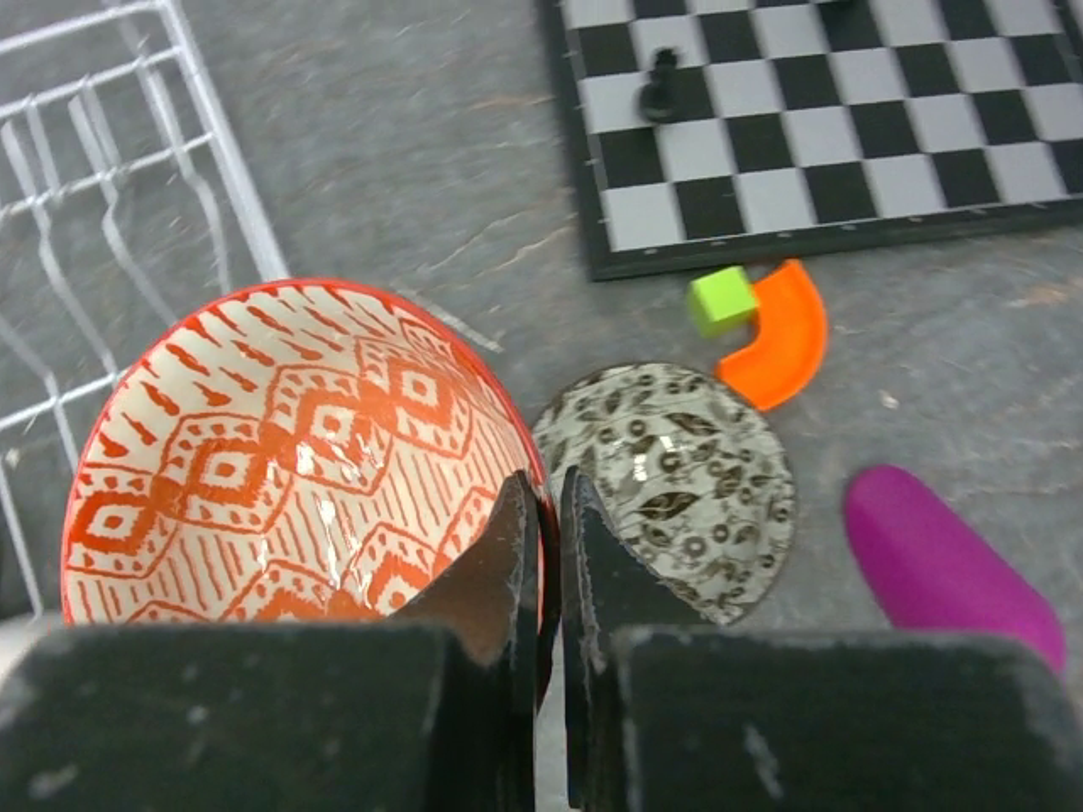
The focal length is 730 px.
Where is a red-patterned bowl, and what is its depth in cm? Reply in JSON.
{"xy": [308, 444], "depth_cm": 18.7}
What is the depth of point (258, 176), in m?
0.398
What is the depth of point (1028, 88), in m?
0.410
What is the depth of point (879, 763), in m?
0.031
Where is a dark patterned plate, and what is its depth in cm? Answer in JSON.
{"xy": [677, 452], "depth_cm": 34.1}
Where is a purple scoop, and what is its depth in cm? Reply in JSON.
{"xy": [946, 584], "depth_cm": 32.1}
